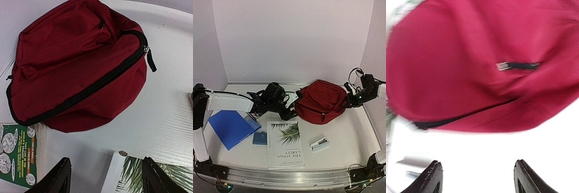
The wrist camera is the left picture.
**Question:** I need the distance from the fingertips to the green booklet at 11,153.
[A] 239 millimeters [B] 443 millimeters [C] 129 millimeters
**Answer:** A

